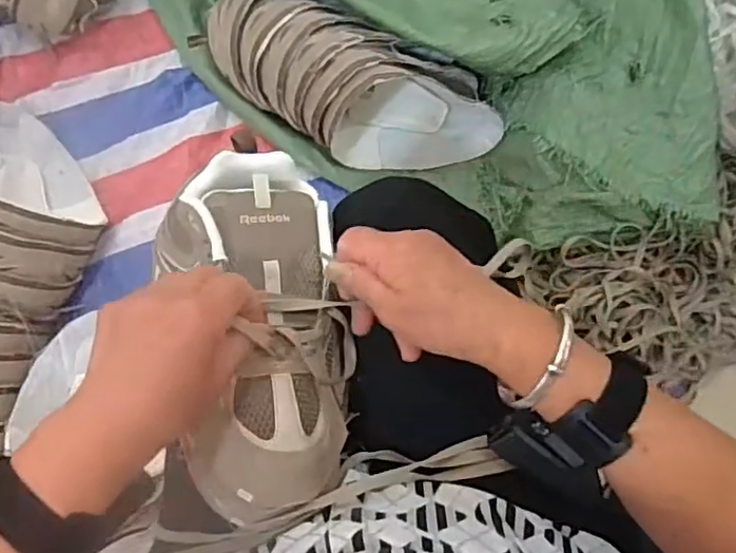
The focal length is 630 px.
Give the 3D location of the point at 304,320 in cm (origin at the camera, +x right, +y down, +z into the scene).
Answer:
(-4.3, 3.0, 43.2)

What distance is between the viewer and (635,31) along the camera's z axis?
0.770 meters

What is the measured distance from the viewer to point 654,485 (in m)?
0.331

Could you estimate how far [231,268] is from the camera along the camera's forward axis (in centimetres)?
41.7

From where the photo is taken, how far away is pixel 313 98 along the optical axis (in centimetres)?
77.6

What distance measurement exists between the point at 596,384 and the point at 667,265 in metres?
0.537

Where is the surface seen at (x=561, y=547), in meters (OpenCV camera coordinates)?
(0.116, 0.163, 0.381)

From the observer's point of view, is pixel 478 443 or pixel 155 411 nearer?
pixel 155 411

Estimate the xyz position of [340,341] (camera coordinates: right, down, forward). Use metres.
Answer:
(-0.020, 0.047, 0.460)

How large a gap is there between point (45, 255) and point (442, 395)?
547mm

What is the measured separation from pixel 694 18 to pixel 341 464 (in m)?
0.626

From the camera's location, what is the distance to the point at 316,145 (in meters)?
0.833

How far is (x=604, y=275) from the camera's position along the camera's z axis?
2.546ft

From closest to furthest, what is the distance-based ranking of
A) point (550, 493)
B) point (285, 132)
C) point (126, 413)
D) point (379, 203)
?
point (126, 413), point (550, 493), point (379, 203), point (285, 132)

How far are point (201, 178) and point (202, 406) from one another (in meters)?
0.186

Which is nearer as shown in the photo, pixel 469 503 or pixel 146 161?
pixel 469 503

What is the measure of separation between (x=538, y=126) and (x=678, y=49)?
6.83 inches

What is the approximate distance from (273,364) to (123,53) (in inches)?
27.70

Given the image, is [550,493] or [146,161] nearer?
[550,493]

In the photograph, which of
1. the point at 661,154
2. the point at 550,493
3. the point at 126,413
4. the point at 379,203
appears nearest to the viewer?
the point at 126,413

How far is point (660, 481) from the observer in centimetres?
32.8

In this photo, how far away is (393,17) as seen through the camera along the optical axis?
75.2 centimetres

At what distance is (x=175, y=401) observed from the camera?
0.334 meters
